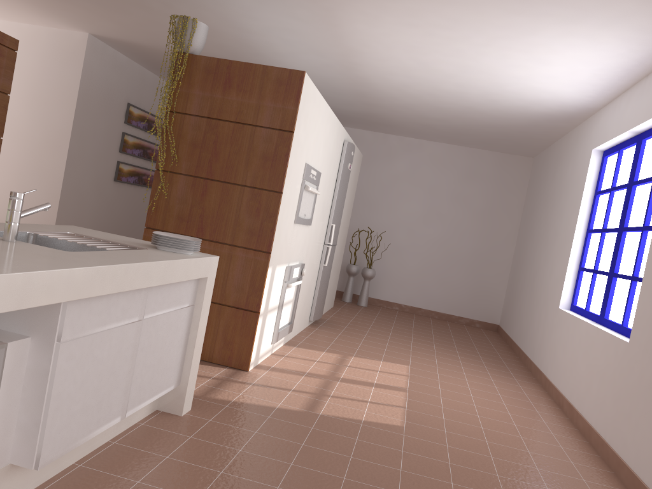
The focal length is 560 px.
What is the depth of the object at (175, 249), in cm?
269.1
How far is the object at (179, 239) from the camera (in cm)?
269.0
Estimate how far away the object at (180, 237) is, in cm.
268.9
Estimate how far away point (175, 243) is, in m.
2.68
